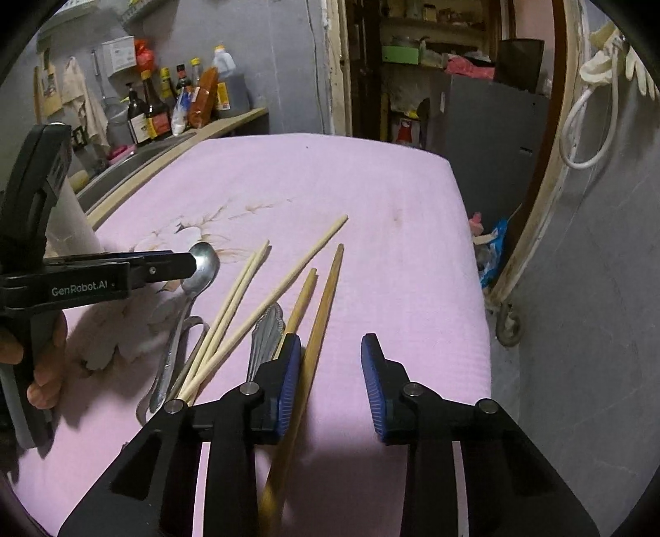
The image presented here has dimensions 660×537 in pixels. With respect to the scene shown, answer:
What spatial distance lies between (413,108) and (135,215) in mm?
1893

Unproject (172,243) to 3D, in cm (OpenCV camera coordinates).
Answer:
(-14.9, -3.2, 21.1)

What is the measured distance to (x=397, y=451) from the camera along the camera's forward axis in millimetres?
92

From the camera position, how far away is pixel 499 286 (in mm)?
924

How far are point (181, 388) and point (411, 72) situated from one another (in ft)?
6.604

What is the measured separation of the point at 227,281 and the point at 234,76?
0.708 metres

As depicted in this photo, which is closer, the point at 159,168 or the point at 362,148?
the point at 362,148

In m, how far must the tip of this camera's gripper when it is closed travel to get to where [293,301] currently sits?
0.042

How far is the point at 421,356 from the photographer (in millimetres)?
123

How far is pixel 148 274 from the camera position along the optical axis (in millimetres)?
132

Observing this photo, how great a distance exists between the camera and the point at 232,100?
1.891 feet

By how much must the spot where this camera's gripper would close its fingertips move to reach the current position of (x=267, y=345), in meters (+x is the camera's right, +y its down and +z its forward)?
(-0.034, 0.002, 0.006)

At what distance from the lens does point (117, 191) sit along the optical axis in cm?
35.8

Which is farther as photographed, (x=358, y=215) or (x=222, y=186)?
(x=222, y=186)

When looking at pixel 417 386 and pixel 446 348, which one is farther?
pixel 446 348

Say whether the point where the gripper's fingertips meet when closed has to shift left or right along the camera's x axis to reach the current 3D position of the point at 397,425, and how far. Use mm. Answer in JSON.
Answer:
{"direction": "right", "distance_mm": 21}

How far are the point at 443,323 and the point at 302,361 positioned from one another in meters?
0.083

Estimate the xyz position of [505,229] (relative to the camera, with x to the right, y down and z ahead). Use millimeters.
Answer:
(783, -202, 907)

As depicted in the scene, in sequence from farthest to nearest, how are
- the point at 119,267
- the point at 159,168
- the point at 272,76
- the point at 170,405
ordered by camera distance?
1. the point at 272,76
2. the point at 159,168
3. the point at 119,267
4. the point at 170,405

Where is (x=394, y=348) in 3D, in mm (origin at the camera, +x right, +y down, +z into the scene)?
(36, 38, 128)

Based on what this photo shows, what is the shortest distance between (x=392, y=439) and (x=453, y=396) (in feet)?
0.193

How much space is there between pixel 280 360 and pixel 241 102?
30.91 inches

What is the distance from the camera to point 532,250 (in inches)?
28.13

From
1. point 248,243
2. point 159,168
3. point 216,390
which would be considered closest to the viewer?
point 216,390

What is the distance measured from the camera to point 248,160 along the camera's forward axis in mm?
316

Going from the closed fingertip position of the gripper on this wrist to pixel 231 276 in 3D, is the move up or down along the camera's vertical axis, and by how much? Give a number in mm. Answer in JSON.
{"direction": "up", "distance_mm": 36}

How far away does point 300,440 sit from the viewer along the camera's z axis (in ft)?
0.327
